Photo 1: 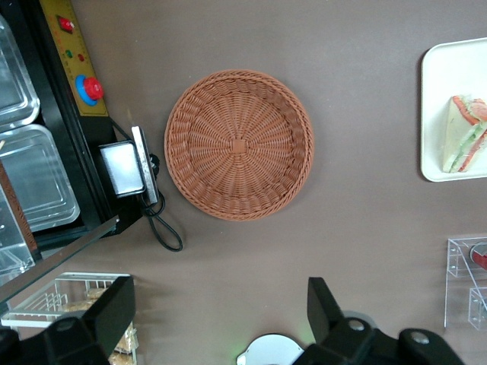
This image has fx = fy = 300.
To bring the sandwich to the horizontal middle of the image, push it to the left.
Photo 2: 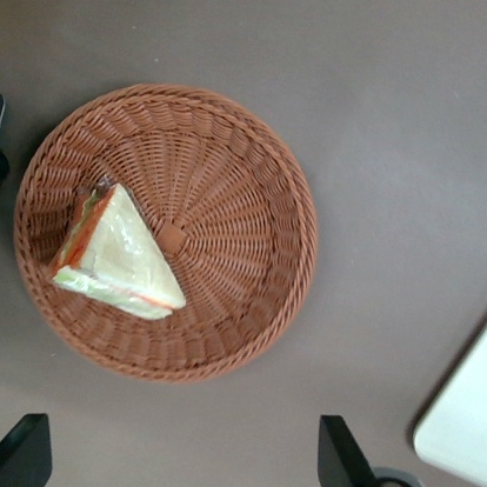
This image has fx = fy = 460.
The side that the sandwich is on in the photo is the left.
